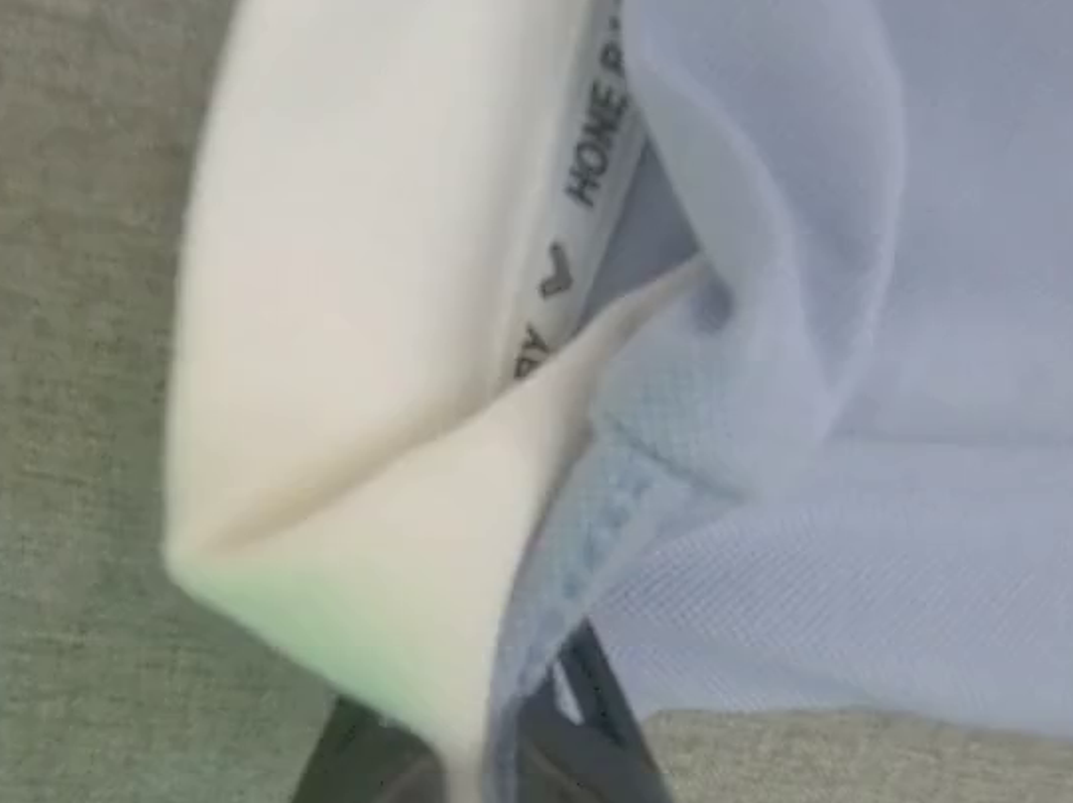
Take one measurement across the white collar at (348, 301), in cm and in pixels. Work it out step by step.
True size ~ 4.2 cm
Endpoints: (180, 262), (602, 360)
Size in pixels = sqrt((602 - 180)**2 + (360 - 262)**2) = 433 px
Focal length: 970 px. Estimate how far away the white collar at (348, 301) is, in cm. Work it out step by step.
Depth = focal length * true size / size in pixels = 970 * 4.2 / 433 = 9.4 cm
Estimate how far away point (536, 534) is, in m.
0.092
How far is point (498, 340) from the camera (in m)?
0.099
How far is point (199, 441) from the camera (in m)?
0.094
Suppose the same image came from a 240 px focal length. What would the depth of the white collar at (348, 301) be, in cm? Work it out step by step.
Depth = focal length * true size / size in pixels = 240 * 4.2 / 433 = 2.3 cm
